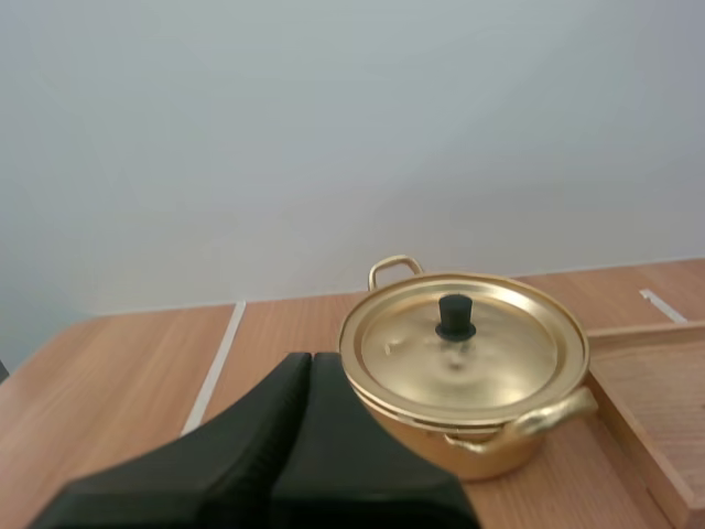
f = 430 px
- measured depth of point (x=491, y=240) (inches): 19
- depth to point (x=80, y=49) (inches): 16
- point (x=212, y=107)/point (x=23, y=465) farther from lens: point (x=212, y=107)
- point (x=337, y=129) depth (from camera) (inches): 17
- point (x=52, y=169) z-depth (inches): 18
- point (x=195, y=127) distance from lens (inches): 17
